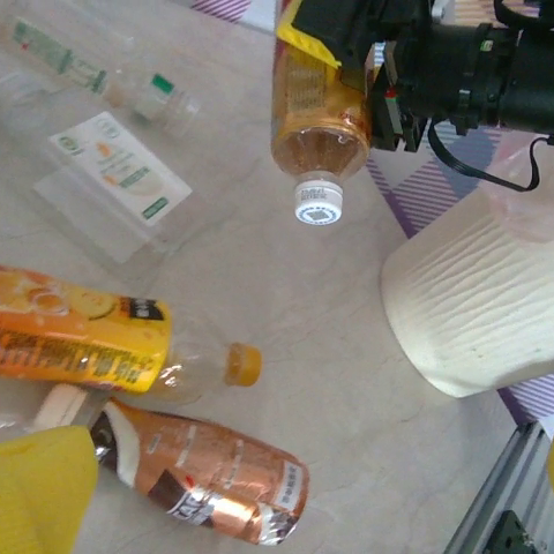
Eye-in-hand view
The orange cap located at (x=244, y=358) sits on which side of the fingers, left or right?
That's left.
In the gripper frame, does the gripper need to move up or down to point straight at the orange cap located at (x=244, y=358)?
Go down.
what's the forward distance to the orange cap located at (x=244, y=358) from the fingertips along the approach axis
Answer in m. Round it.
0.20 meters forward.
